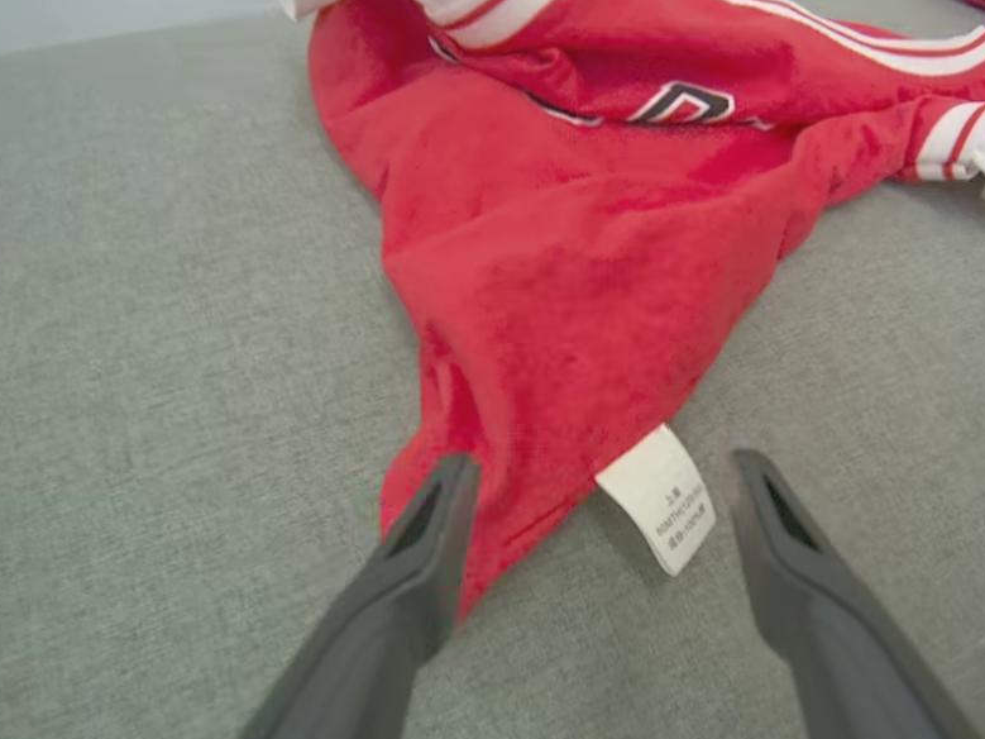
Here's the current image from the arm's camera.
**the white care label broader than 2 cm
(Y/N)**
Y.

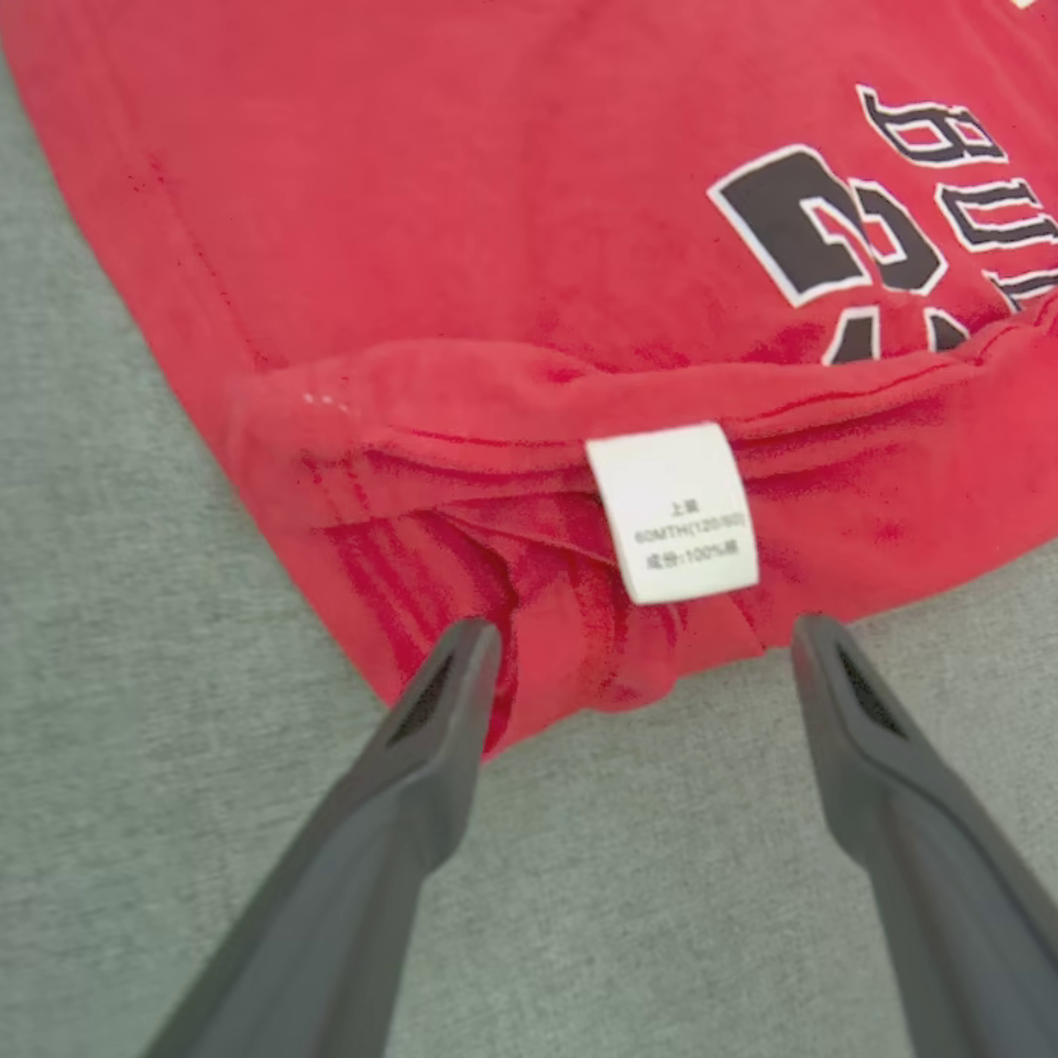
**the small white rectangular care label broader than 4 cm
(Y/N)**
N.

